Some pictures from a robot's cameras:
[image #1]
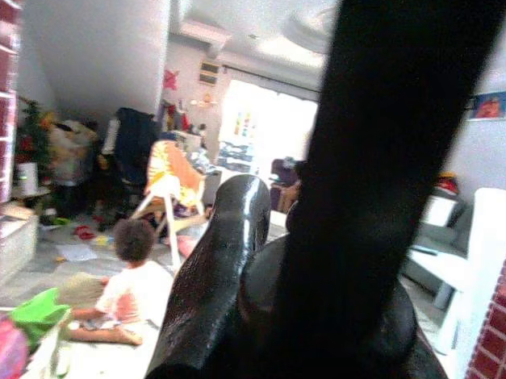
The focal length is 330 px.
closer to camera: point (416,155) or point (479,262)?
Pretty sure it's point (416,155).
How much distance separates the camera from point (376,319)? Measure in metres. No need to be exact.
0.06 m, roughly.
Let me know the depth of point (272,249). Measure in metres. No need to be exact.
Approximately 0.07 m.
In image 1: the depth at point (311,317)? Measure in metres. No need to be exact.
The depth is 0.06 m.
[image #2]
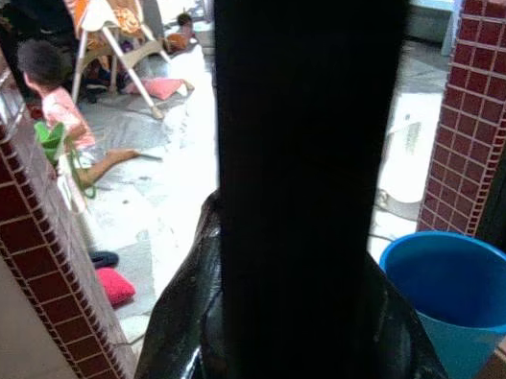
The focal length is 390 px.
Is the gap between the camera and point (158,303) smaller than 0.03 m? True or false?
false
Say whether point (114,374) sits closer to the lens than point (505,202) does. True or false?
true
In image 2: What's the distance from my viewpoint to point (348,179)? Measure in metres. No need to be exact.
Its depth is about 0.06 m.
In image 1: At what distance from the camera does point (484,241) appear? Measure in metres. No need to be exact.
Roughly 0.93 m from the viewpoint.
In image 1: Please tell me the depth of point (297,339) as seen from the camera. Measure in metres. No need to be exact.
Point (297,339) sits about 0.06 m away.
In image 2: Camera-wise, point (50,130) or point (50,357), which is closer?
Point (50,357).
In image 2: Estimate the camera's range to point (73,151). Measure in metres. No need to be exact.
1.16 m.
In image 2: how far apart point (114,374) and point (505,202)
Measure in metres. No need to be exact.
Best guess: 0.98 m.
